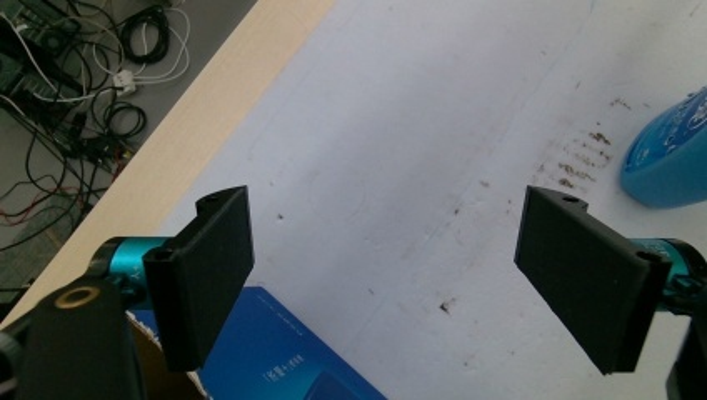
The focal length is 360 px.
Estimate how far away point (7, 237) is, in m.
1.179
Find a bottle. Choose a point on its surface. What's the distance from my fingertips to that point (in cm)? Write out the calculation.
Where the fingertips would meet: pixel (384, 223), depth ≈ 11.4 cm
Bottle: pixel (664, 170), depth ≈ 22.5 cm
Ahead = object depth − fingertip depth = 22.5 − 11.4 = 11.1 cm
Right of the fingertips ≈ 18.5 cm
Down from the fingertips ≈ -2.6 cm
Distance = √(ahead² + right² + down²) = √(11.1² + 18.5² + (-2.6)²) = 21.7 cm
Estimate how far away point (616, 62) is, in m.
0.291
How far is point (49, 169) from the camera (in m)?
1.199
